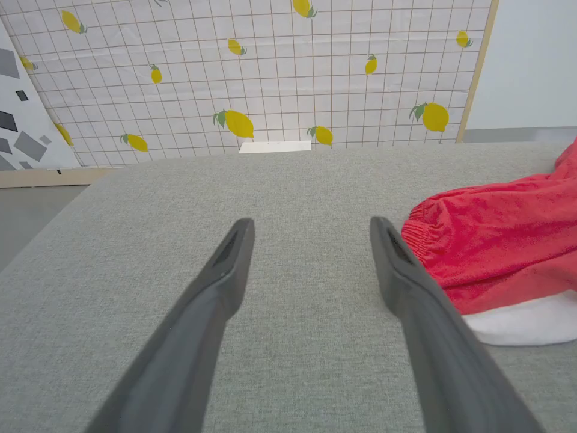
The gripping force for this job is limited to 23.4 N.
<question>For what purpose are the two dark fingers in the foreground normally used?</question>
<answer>They are normally used to grasp and hold objects.</answer>
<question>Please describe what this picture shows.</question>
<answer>Two dark gripper fingers extend over a grey surface with a crumpled red item and a white item on the right, in front of a white gridded panel printed with yellow lemons.</answer>
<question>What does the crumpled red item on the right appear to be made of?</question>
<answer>It appears to be made of soft fabric.</answer>
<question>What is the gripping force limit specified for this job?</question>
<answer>The specified gripping force limit is 23.4 N.</answer>
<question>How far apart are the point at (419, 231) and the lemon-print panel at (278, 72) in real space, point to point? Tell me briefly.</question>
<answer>Close to 719 mm.</answer>
